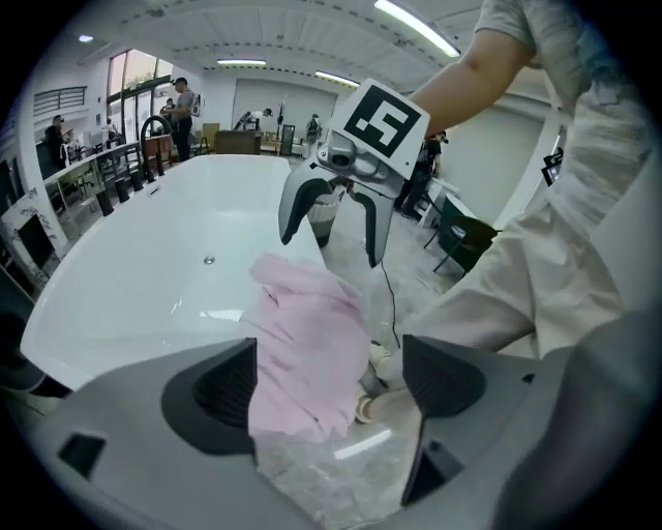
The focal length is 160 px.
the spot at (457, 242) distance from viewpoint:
143 centimeters
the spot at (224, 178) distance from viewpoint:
105 centimeters
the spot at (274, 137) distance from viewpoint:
427 centimeters
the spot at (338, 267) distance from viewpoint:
125 centimeters
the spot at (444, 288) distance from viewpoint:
135 centimeters
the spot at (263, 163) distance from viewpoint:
111 centimeters
